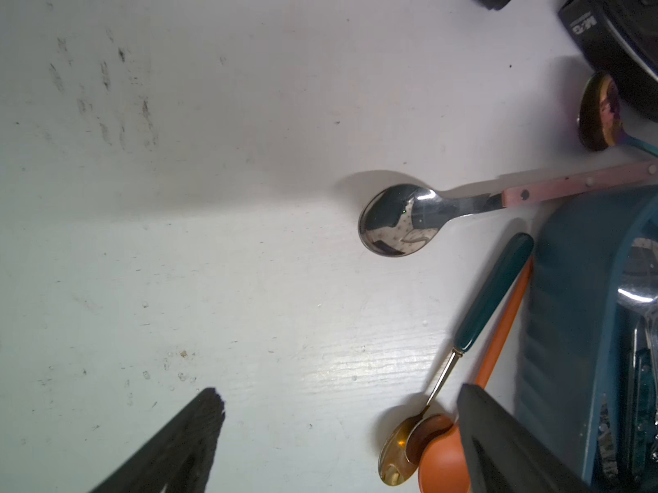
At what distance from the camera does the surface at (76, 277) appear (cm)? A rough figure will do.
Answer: 18
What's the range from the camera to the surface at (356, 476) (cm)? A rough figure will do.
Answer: 21
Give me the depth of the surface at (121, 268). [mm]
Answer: 176
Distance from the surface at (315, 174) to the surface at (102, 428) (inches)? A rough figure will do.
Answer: 8
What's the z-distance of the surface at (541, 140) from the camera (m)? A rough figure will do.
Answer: 0.17
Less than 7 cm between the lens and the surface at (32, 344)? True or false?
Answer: False.
